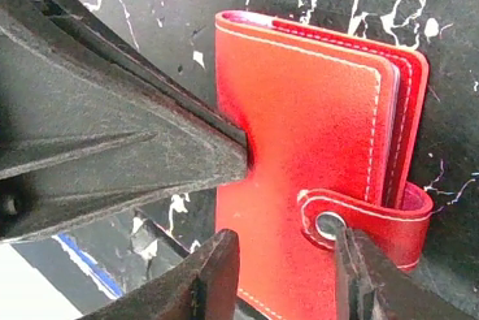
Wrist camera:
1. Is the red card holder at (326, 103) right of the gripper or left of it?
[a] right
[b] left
a
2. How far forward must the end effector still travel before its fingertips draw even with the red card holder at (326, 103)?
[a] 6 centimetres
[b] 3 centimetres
b
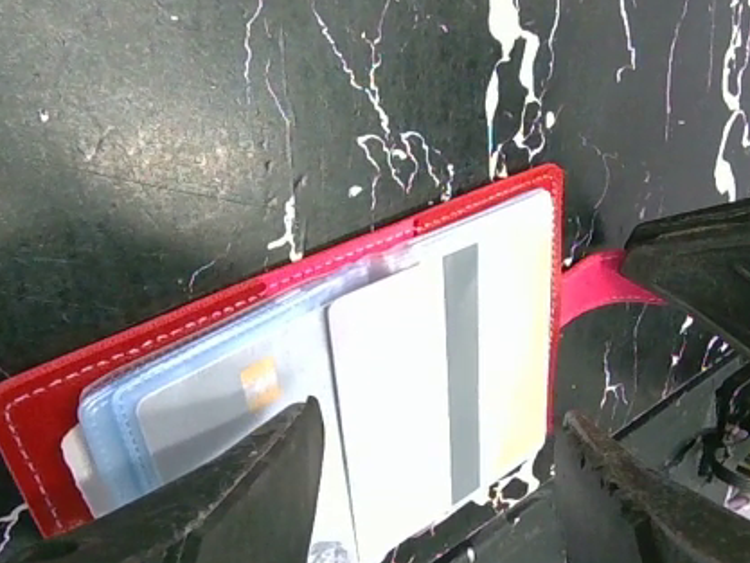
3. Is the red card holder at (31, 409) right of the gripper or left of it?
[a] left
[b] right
a
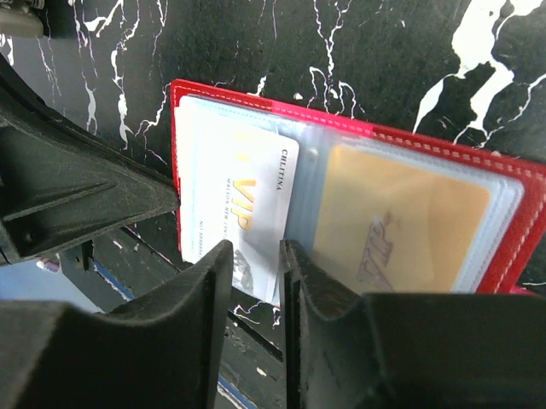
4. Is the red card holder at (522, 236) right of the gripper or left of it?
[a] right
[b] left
a
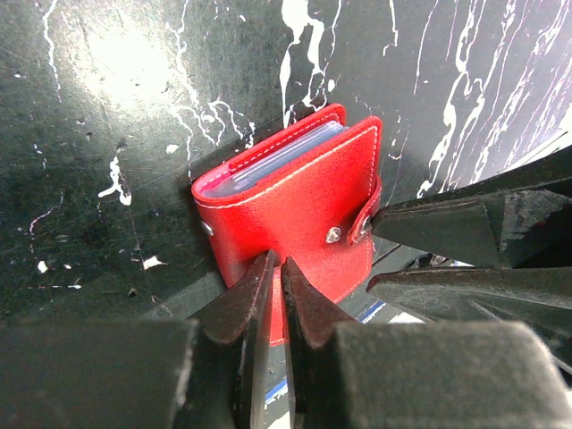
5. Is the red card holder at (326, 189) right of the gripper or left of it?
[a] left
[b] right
b
